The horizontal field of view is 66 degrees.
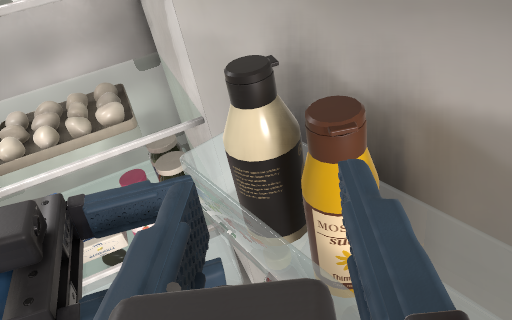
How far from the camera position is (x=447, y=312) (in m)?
0.080

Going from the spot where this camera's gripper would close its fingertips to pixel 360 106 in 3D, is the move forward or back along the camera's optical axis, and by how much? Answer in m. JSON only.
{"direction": "forward", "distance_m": 0.074}

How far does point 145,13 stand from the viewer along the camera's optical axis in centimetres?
100.4

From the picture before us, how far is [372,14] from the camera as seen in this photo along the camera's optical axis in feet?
0.779

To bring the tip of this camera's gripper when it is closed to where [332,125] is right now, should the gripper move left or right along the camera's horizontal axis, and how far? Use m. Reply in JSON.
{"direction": "right", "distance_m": 0.038}

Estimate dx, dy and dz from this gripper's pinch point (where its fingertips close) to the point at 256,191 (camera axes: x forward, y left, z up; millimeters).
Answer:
(164, 5, -9)

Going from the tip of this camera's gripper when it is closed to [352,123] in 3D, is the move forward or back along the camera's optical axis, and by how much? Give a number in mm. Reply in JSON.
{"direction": "forward", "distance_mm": 64}

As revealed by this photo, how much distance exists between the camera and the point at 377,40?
0.244 metres

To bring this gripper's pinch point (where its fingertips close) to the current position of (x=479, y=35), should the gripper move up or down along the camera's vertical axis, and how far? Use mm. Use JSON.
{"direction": "up", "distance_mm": 78}

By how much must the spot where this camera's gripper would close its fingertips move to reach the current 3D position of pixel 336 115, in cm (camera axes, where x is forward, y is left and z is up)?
(7.1, -4.1, 4.2)

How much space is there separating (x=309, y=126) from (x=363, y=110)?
0.107ft

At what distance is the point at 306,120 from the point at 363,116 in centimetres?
3.3

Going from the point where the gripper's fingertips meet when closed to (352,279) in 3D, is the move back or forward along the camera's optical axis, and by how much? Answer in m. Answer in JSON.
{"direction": "back", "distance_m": 0.031}

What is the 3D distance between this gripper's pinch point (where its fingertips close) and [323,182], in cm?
9.6

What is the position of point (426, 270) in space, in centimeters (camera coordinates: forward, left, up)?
(9.2, -4.0, -2.6)

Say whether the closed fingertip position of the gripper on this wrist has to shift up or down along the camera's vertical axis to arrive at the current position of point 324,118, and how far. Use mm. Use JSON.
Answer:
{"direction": "up", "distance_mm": 40}

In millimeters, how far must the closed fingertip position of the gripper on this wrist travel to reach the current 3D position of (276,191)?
163

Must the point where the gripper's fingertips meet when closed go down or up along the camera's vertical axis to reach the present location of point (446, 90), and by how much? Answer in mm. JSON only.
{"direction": "up", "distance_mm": 56}

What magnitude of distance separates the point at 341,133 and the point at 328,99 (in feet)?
0.113

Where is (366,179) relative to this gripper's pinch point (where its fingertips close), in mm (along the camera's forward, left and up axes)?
(-26, -31, 10)
